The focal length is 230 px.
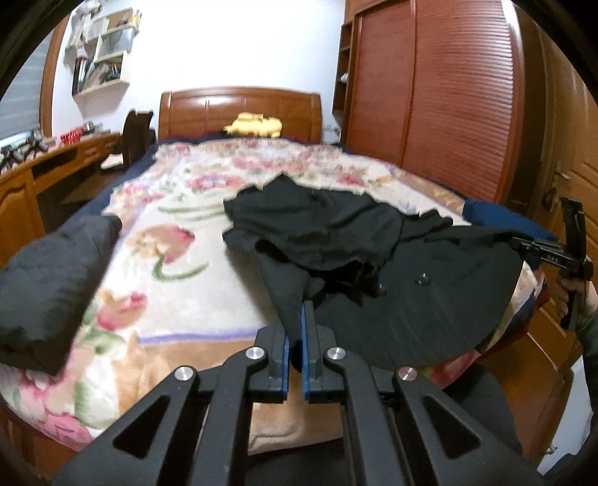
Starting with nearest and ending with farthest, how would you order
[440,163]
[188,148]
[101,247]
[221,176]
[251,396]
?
[251,396] < [101,247] < [221,176] < [440,163] < [188,148]

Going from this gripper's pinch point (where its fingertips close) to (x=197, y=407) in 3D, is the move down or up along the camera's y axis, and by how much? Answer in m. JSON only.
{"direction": "down", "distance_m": 0.017}

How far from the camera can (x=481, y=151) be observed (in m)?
0.706

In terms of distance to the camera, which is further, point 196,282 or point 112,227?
point 112,227

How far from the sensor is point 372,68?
1.255 metres

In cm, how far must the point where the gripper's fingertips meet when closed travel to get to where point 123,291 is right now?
29.2

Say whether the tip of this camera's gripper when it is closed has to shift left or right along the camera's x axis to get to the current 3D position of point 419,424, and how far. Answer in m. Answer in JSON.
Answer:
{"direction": "right", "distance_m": 0.034}

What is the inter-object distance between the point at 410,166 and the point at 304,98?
4.145ft

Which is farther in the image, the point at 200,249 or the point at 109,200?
the point at 109,200

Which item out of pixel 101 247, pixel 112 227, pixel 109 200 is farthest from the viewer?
pixel 109 200

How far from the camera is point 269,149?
4.850ft

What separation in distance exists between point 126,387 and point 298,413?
16.7 cm

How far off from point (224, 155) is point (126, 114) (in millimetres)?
1267

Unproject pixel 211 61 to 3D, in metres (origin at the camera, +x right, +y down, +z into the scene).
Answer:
(-0.747, -1.615, 1.394)

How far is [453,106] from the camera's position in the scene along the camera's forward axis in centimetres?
76.9

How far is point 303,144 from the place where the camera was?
5.665ft

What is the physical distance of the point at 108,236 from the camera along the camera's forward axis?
0.332m

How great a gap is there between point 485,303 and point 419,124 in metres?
1.228

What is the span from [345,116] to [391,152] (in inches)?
25.27

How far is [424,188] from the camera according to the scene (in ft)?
2.700

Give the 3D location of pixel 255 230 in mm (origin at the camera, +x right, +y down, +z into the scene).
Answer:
(-69, -31, 377)

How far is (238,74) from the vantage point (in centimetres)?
154.4

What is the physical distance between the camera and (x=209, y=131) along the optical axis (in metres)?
1.618

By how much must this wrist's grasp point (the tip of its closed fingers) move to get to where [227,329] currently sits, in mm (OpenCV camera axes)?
(-79, 56, 110)

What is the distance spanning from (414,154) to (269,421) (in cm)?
135.9

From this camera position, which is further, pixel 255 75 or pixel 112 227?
pixel 255 75

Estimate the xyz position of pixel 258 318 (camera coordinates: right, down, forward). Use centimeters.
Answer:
(-4.7, 8.4, 26.6)
